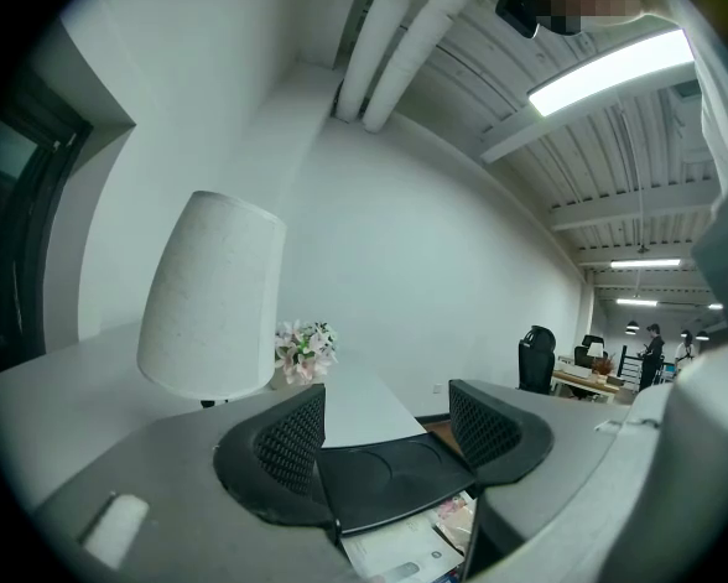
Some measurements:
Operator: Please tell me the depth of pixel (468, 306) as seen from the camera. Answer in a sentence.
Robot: The estimated depth of pixel (468, 306) from the camera is 149.0 cm.
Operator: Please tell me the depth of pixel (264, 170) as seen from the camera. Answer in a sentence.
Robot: In this image, the depth of pixel (264, 170) is roughly 82.9 cm.
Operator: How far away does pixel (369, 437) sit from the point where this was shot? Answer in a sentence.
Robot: From the viewpoint of this photo, pixel (369, 437) is 37.0 cm away.
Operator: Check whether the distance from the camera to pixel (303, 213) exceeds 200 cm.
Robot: No.
